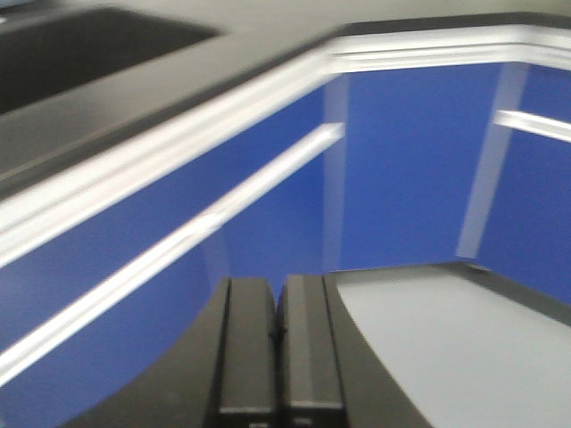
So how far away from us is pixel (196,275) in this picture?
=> 68.7 centimeters.
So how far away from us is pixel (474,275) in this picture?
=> 132.2 centimeters.
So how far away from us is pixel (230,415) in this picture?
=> 7.5 centimeters.
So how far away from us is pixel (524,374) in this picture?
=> 107.2 centimeters.
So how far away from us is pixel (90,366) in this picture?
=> 57.6 centimeters.
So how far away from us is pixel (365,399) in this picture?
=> 7.4 centimeters.
